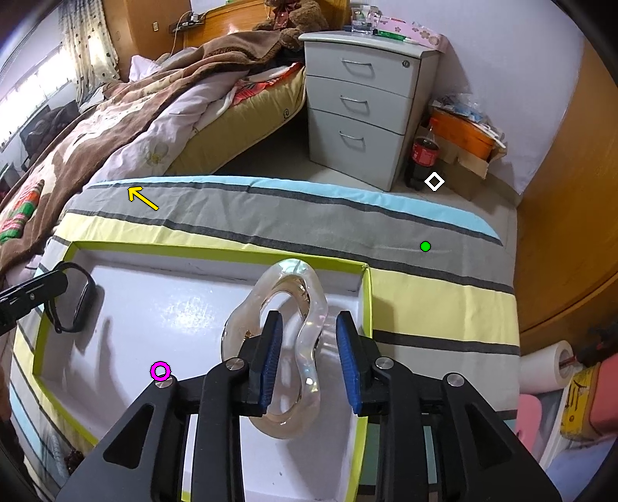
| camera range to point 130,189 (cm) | 22.8 |
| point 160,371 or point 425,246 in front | point 160,371 |
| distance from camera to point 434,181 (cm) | 92.5 |
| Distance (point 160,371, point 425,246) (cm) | 21.7 |
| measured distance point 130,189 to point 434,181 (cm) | 108.9 |
